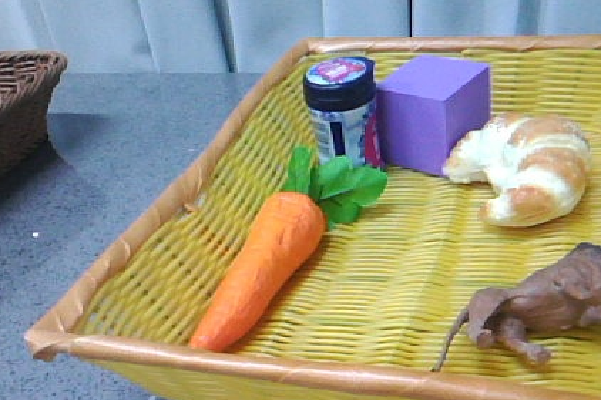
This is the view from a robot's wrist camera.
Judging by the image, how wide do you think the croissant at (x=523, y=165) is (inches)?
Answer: Best guess: 3.7 inches.
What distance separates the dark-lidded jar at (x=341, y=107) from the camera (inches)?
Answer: Somewhere near 17.9 inches.
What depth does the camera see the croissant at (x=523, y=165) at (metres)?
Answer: 0.432 metres from the camera.
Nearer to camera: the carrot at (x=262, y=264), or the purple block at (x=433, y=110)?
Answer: I'd say the carrot.
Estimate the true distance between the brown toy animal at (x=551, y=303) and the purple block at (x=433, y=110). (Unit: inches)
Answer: Best guess: 7.3 inches.
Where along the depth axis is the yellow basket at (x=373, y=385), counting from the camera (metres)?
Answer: Looks like 0.249 metres.
